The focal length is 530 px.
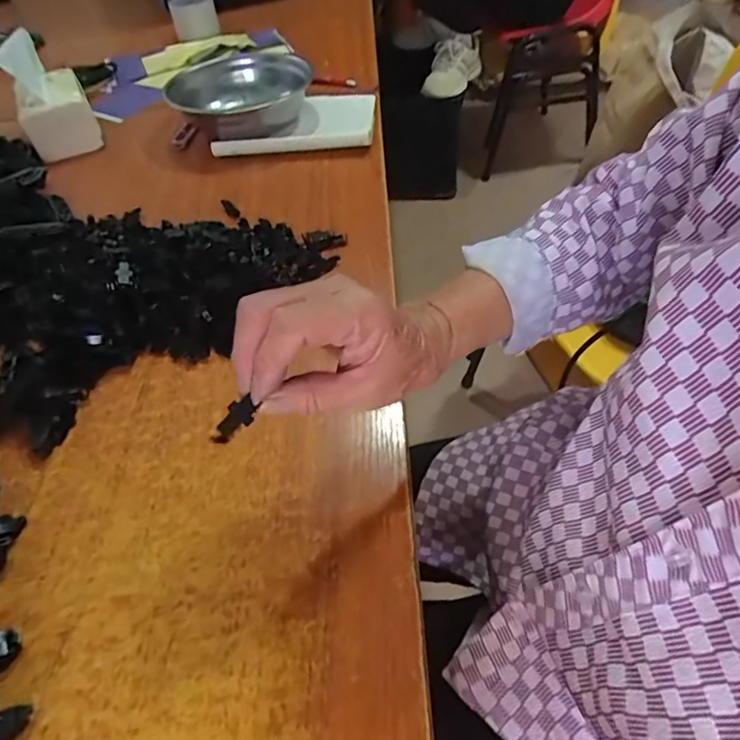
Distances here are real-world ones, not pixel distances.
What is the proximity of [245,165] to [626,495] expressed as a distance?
60.4 cm

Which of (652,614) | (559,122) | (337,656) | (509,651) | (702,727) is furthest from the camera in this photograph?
(559,122)

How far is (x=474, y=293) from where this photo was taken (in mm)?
338

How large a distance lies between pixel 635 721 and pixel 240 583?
23.4 cm

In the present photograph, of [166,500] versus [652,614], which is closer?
[652,614]

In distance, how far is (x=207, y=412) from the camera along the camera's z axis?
0.445 m

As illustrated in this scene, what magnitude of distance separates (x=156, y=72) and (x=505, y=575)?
93.8cm

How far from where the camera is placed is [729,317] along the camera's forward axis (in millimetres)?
210

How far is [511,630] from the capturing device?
361mm

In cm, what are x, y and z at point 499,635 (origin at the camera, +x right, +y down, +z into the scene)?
(8.7, 17.8, 36.2)

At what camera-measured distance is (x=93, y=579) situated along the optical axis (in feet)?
1.190

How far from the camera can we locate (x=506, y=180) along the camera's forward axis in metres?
1.591

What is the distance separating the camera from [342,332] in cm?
25.4

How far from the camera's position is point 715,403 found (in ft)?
0.716

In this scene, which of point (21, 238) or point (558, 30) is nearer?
point (21, 238)

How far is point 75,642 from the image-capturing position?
1.110ft

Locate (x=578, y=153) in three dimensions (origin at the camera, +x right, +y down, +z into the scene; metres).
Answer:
(0.656, -0.681, 1.642)

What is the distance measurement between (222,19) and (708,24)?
891 mm

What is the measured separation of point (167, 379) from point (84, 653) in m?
0.215

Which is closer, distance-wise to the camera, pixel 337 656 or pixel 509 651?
pixel 337 656

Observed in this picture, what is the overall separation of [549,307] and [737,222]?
13.1cm

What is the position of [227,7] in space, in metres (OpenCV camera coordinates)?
(-0.281, -0.717, 1.023)

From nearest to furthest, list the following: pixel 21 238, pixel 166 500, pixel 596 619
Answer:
pixel 596 619
pixel 166 500
pixel 21 238
